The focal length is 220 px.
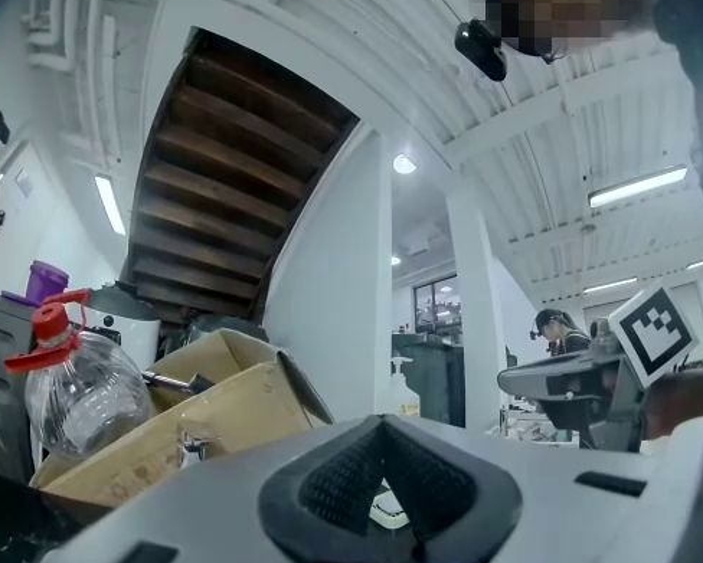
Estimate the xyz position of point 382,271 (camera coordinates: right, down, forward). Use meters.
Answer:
(0.143, -0.048, 1.000)

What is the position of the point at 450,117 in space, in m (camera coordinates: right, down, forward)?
(0.734, -1.325, 1.409)

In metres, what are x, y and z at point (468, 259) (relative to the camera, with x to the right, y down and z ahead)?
(0.893, -0.180, 1.519)

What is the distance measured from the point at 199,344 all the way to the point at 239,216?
4.485 feet

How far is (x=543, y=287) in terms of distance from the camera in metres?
3.54

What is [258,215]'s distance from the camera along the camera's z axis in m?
1.71

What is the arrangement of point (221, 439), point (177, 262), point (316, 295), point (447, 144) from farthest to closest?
1. point (177, 262)
2. point (447, 144)
3. point (316, 295)
4. point (221, 439)

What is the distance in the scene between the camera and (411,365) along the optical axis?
106.4 cm

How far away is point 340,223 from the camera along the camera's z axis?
1.45 metres

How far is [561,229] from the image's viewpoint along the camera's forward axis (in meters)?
2.16

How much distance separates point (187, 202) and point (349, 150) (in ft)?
4.58

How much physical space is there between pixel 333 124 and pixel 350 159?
1.063 feet

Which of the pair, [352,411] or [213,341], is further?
[352,411]

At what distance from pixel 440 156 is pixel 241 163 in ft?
4.88

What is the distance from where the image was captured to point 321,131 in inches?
57.91

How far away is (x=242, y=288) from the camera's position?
215.2 centimetres

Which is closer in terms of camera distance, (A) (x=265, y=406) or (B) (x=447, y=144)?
(A) (x=265, y=406)

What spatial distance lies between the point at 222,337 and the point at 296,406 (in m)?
0.55

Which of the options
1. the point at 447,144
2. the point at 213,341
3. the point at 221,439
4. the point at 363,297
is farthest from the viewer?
the point at 447,144

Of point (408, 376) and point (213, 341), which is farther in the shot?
point (408, 376)

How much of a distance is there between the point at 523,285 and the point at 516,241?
4.102ft

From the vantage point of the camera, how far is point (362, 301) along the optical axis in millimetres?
1006

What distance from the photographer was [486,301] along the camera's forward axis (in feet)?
4.31
